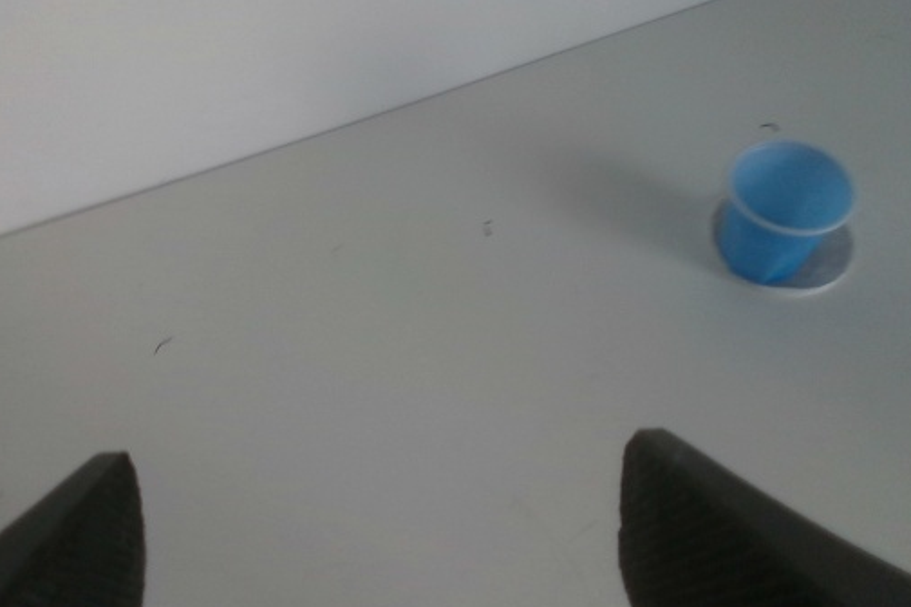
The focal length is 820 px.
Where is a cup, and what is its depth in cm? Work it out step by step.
Location: (790, 192)
Edge pixels: (772, 282), (801, 142)
Span in the image = √((801 − 772)² + (282 − 142)²) = 143 px
True span ≈ 8.9 cm
Distance = focal length × true span ÷ span in the image = 820 × 8.9 ÷ 143 = 51.0 cm
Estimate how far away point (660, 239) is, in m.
0.571
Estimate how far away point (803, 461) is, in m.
0.476
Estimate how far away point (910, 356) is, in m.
0.498
